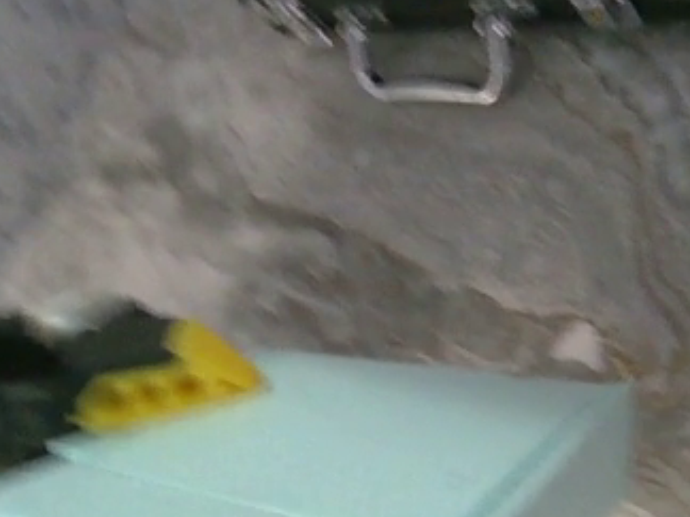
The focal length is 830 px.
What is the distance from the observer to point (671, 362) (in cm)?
28.6

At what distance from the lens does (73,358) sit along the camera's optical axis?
11.45 inches

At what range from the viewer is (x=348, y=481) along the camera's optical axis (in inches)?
8.71

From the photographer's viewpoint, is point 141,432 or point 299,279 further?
point 299,279

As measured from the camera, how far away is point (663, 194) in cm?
31.7

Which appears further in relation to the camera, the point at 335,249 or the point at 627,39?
the point at 335,249

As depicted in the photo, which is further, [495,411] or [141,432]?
[141,432]

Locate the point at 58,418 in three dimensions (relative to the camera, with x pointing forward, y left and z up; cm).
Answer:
(27.8, 9.3, -5.3)

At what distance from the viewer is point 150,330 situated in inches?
12.23

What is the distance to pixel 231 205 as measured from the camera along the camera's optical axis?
51.8 centimetres

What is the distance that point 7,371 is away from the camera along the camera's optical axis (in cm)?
28.5

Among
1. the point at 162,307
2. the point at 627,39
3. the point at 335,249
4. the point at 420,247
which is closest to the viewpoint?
the point at 627,39

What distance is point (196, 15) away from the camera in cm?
64.7

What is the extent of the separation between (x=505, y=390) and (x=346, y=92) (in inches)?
10.20

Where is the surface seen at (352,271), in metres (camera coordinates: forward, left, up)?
(0.420, -0.004, -0.007)

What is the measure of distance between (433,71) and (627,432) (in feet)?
0.796

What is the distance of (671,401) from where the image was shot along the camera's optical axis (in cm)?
28.0

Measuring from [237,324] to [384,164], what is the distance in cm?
12.0

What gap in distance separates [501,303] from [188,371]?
0.134 metres

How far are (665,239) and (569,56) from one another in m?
0.112

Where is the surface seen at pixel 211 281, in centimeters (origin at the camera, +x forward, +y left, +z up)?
(49.9, 7.7, -1.5)

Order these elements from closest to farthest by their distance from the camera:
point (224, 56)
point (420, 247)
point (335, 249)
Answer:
point (420, 247) < point (335, 249) < point (224, 56)

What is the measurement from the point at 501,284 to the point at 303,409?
0.118 m
